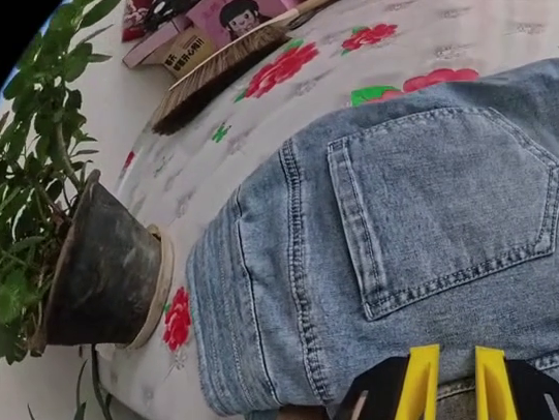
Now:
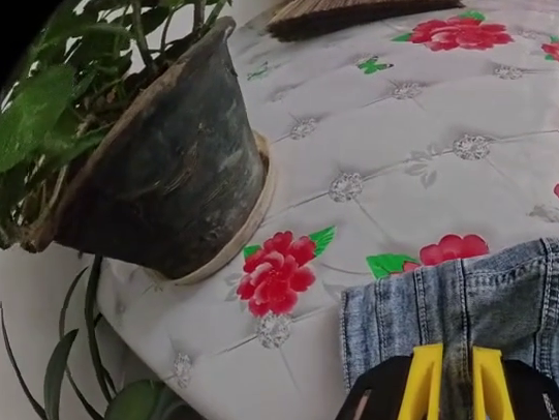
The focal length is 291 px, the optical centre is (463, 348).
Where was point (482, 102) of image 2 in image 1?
[283, 127]
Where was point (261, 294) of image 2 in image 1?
[174, 335]
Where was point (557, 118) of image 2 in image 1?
[338, 105]
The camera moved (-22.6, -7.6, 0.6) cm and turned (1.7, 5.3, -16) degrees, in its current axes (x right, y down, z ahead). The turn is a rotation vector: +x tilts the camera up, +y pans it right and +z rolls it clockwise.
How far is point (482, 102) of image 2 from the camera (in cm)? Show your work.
Match in image 1: (283, 127)
Lens distortion: too large to triangulate
Depth by eye ≈ 30.0 cm
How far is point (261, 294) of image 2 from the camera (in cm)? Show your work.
Match in image 1: (174, 335)
Lens distortion: too large to triangulate
Depth by eye ≈ 26.2 cm
